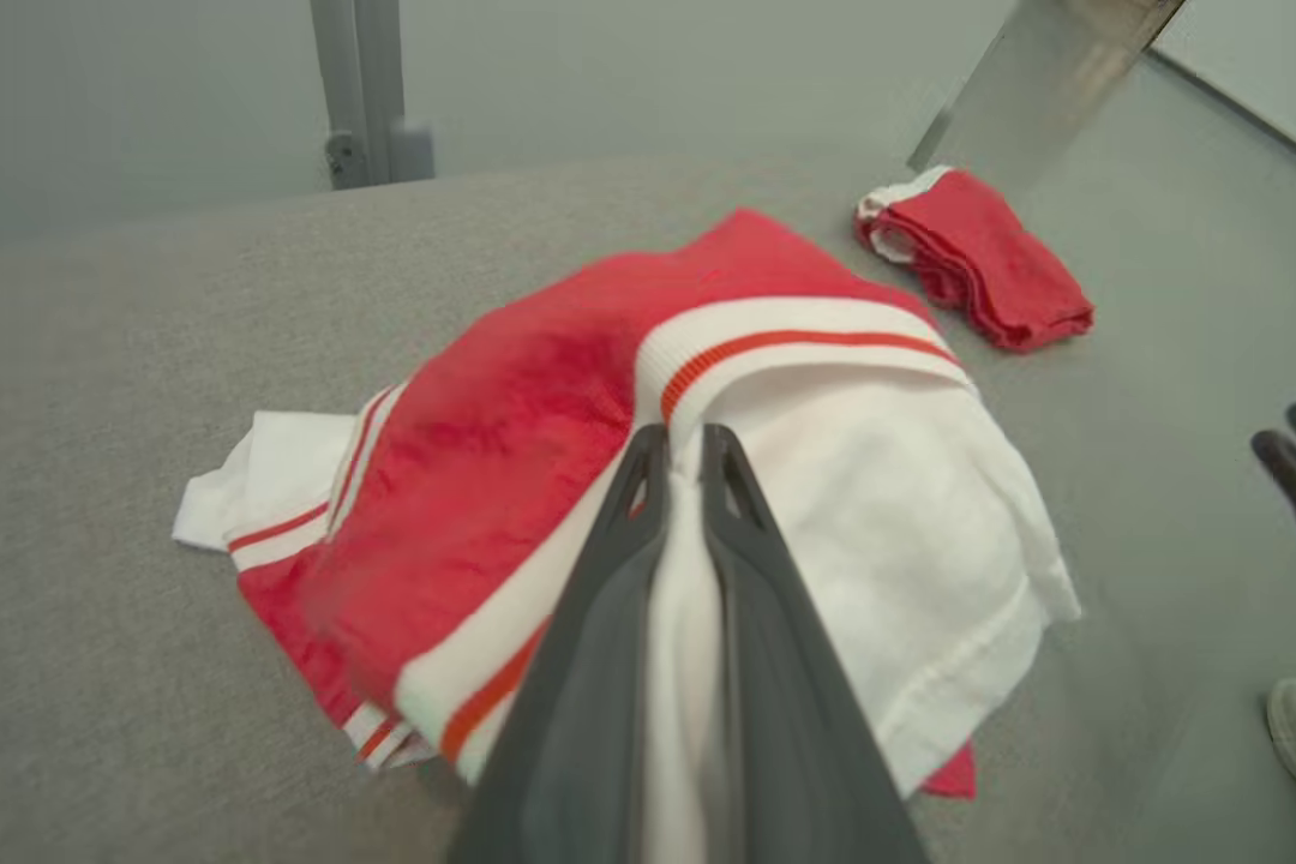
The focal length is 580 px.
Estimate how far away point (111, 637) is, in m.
0.17
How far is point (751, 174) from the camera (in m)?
0.46
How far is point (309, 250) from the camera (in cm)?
29.2
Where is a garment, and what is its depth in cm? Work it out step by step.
Position in the image: (939, 223)
Endpoints: (893, 186), (1070, 335)
Size in pixels = sqrt((1070 - 893)**2 + (335 - 186)**2) = 231 px
Actual size ~ 16.2 cm
Depth = focal length * actual size / size in pixels = 580 * 16.2 / 231 = 40.7 cm
